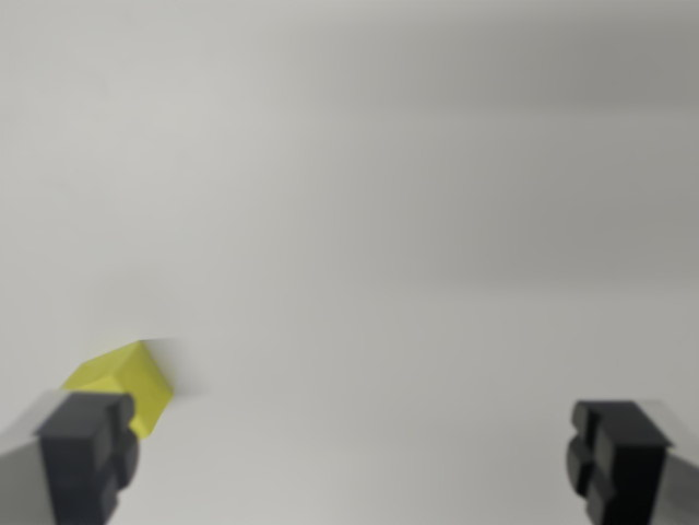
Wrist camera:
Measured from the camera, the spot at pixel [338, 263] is 41.5 centimeters away.
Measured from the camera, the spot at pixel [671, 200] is 40.3 centimeters away.
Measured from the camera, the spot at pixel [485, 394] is 45.6 centimeters away.
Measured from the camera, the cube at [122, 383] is 39.5 centimeters away.
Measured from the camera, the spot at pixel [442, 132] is 38.4 centimeters away.
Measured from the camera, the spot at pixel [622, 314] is 43.3 centimeters away.
